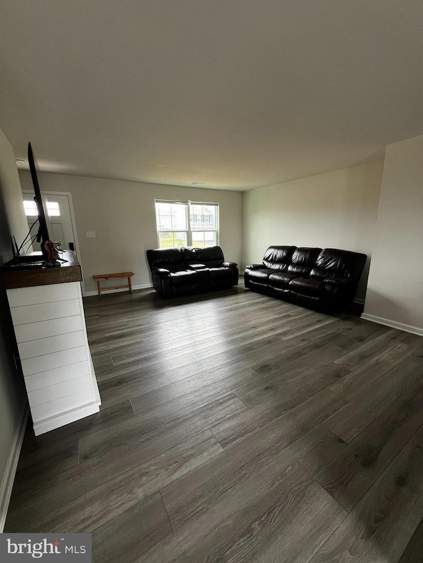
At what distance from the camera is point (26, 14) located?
1.12m

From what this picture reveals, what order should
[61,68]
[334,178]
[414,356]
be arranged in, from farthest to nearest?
[334,178] > [414,356] > [61,68]

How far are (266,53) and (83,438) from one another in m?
2.77

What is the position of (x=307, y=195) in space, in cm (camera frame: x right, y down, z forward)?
(206, -186, 487)

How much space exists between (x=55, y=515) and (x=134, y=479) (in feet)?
1.23

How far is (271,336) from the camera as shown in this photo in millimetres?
2943

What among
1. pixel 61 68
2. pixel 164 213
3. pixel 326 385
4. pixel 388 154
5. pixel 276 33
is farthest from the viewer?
pixel 164 213

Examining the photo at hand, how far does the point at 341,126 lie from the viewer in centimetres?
238

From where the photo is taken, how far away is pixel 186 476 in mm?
1290

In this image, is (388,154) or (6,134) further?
(388,154)

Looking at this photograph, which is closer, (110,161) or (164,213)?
(110,161)

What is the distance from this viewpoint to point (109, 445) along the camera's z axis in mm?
1482

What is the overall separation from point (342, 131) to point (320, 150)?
0.62 metres

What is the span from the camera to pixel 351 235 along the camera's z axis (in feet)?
13.7

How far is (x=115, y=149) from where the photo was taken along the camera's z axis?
9.88 ft

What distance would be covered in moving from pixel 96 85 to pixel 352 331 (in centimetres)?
377

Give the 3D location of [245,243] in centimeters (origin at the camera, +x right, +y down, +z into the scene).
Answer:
(104, -115, 688)

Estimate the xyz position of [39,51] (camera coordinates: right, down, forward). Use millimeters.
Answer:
(-1037, -1391, 1361)

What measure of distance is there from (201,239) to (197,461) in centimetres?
544

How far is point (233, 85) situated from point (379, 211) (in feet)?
8.78

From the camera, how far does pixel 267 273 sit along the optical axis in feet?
15.3

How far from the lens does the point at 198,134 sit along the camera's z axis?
2.54m

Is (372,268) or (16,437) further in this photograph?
(372,268)
